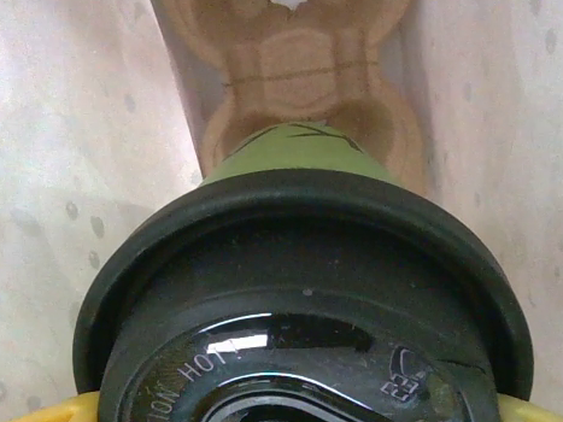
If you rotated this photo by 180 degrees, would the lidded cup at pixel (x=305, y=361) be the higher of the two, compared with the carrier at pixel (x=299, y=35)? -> Yes.
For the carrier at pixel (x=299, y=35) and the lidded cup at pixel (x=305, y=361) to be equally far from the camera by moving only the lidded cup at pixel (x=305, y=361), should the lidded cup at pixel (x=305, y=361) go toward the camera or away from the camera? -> Away from the camera.
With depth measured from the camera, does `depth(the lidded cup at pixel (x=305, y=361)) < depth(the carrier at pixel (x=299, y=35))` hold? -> Yes.
